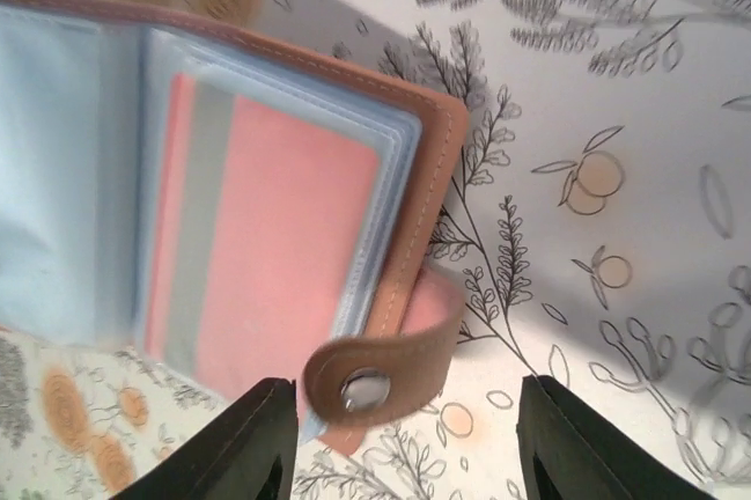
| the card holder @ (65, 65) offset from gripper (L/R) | left: 7.6 centimeters |
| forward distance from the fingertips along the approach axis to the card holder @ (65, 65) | 3.7 centimeters |
